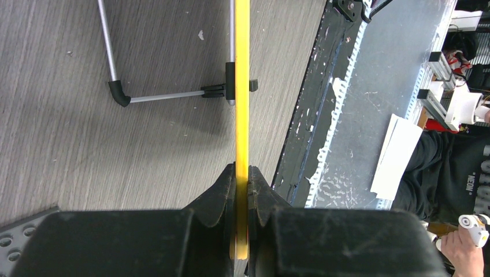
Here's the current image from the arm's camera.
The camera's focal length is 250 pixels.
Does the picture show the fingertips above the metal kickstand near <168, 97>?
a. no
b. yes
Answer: a
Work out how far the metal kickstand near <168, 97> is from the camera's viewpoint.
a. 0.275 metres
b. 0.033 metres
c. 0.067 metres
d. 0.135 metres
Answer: a
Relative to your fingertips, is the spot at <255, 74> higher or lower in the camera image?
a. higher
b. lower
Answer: a
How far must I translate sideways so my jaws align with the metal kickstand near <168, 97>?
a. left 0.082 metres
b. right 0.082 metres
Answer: a
